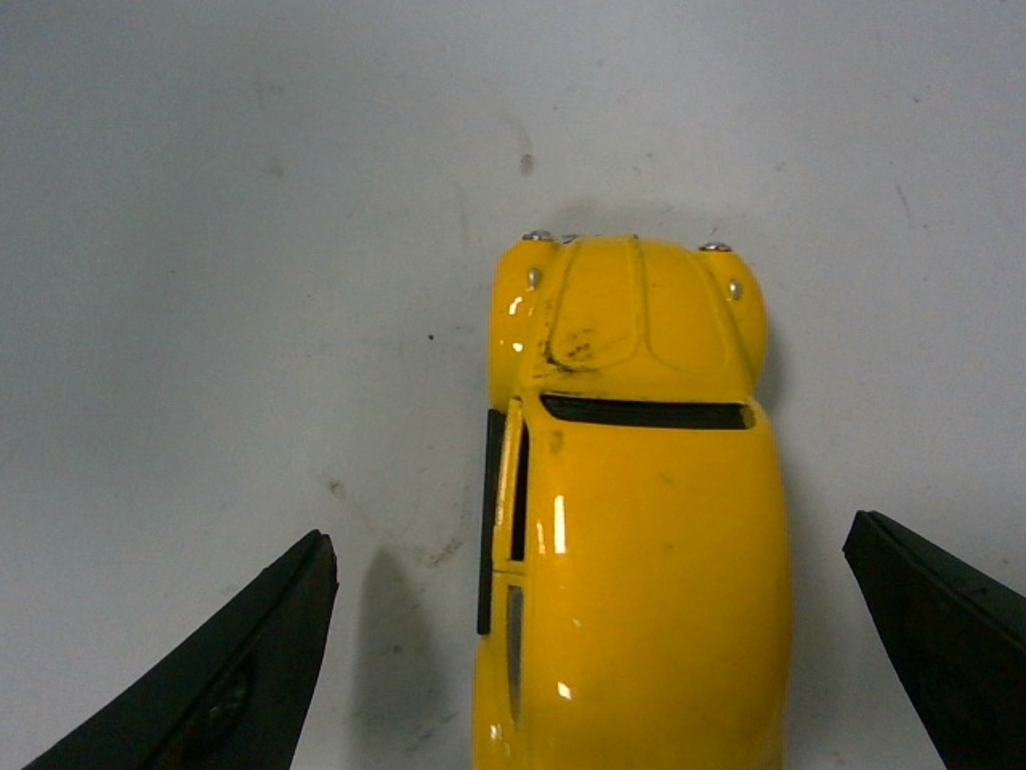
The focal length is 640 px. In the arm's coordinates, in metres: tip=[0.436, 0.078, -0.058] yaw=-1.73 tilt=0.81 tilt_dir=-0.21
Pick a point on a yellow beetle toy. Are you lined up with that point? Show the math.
Yellow beetle toy: at (643, 514)
Spot straight below the gripper: (563, 535)
Offset right in the picture ~ 0.007 m
Offset up in the picture ~ 0.002 m
Picture right, in the arm's axes = (cos(yaw), sin(yaw)) = (cos(-1.73), sin(-1.73)) = (-0.159, -0.987)
Picture up, in the arm's axes = (-sin(yaw), cos(yaw)) = (0.987, -0.159)
Move = offset right * picture right + offset up * picture up = 0.007 * (-0.159, -0.987) + 0.002 * (0.987, -0.159) = (0.001, -0.007) m
Goal = tip + move = (0.436, 0.078) + (0.001, -0.007) = (0.437, 0.071) m
Length of the move = sqrt(0.001**2 + (-0.007)**2) = 0.007 m
Lined up (within 0.02 m)? 0.007 < 0.02, so yes
